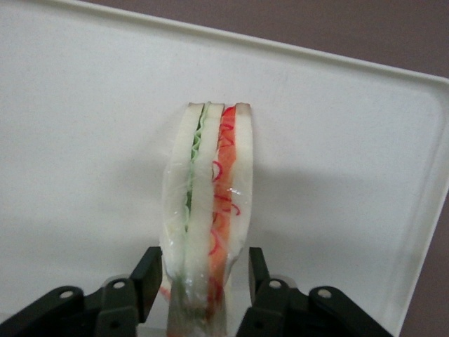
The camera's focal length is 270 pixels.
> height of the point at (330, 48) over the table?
0.0 in
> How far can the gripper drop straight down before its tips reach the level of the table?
2.3 in
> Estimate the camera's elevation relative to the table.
8.2 in
